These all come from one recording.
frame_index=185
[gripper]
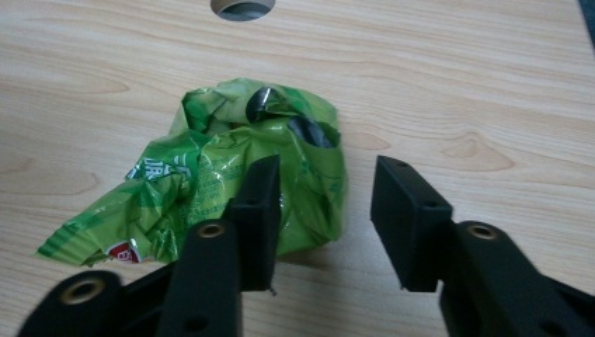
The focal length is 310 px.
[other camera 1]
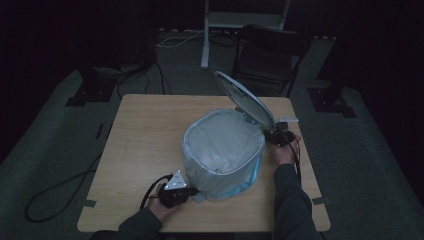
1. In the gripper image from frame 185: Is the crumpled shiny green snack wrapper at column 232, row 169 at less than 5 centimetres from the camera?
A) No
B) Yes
A
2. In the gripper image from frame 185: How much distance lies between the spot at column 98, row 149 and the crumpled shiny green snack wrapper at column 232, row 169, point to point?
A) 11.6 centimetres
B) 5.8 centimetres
A
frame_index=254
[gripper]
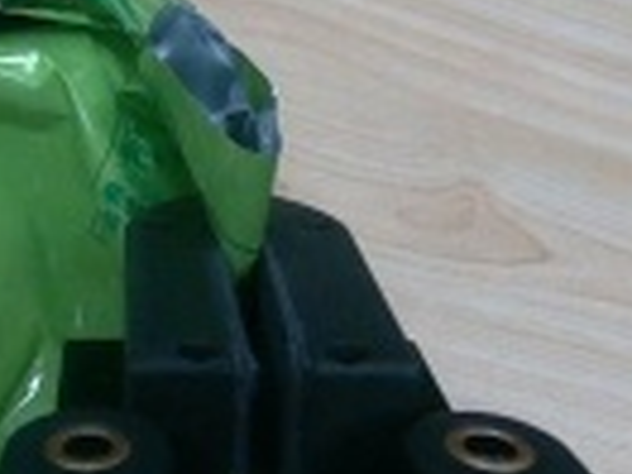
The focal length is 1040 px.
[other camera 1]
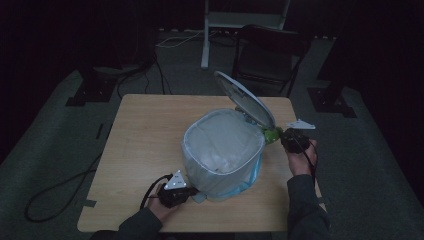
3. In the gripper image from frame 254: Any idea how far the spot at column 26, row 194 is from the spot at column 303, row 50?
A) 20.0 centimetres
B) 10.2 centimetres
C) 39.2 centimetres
A
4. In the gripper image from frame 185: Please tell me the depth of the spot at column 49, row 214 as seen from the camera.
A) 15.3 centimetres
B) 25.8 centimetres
A
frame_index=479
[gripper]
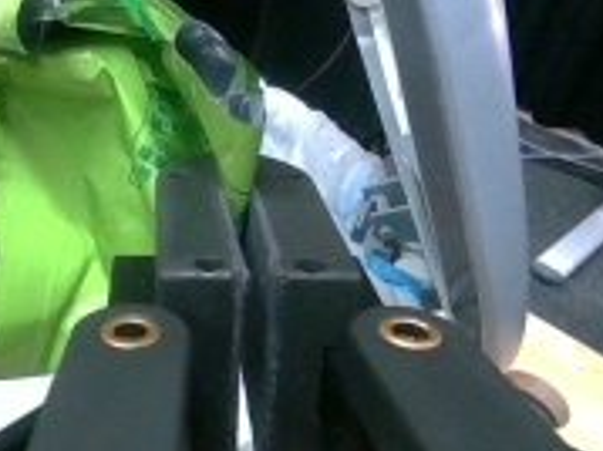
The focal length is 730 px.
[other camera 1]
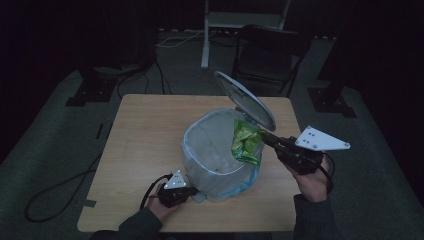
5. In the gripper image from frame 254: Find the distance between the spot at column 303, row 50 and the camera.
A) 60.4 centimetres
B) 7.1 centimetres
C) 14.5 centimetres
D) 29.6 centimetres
D
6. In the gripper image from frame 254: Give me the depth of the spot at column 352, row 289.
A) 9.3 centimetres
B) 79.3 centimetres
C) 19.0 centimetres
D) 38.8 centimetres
A
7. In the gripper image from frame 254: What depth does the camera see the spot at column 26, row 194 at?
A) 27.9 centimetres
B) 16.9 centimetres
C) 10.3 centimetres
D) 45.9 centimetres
C
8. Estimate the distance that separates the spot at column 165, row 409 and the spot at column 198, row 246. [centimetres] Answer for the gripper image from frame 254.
2.3 centimetres
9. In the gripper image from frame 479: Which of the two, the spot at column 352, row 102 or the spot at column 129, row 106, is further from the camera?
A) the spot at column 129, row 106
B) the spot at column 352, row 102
B
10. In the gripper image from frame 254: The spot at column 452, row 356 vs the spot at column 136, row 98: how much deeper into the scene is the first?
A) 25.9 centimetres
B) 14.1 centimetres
B
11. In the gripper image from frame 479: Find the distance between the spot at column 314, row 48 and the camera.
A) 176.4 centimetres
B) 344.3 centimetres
A
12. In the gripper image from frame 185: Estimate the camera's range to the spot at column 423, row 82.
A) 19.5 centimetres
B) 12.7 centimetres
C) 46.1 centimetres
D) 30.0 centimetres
A
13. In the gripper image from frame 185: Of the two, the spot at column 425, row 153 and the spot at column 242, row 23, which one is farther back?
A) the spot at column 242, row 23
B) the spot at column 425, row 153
A
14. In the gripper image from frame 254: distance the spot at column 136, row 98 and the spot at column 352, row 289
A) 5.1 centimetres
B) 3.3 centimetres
B
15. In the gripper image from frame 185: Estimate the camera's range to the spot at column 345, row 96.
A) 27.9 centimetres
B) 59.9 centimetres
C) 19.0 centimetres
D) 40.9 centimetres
C
